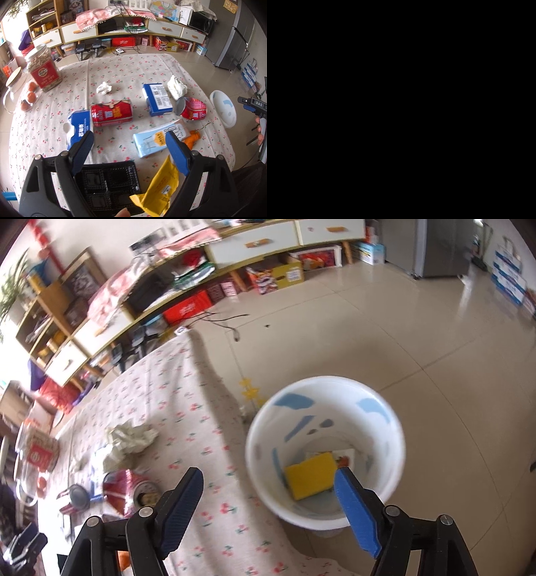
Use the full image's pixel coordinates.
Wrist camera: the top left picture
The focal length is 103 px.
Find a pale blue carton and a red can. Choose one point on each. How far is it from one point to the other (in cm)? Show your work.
Pale blue carton: pixel (158, 140), depth ≈ 18.1 cm
Red can: pixel (111, 112), depth ≈ 19.9 cm
Difference across the image ≈ 10.3 cm
Depth difference = 19.9 − 18.1 = 1.8 cm
Total distance = √(difference across the image² + depth difference²) = √(10.3² + 1.8²) = 10.5 cm
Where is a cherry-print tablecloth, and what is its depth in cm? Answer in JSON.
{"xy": [116, 73], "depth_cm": 33.0}
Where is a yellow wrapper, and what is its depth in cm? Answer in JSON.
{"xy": [160, 185], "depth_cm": 13.8}
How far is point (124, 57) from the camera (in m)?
0.383
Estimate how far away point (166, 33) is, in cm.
95.7
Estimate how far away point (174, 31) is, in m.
0.935
